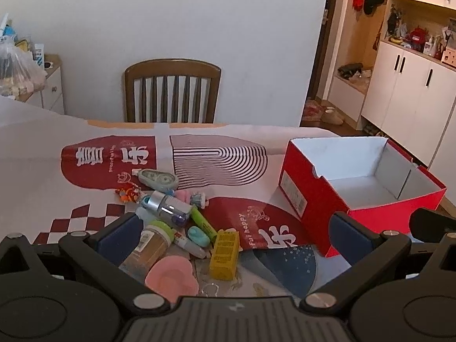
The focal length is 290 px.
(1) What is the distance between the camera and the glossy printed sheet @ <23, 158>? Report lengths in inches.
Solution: 20.4 in
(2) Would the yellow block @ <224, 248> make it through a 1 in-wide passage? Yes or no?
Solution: no
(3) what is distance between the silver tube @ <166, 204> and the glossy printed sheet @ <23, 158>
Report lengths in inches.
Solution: 14.7 in
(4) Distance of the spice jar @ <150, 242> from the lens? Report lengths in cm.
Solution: 36.5 cm
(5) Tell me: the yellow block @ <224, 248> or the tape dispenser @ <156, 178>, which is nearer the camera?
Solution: the yellow block
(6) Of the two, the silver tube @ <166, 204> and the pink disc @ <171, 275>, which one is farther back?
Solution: the silver tube
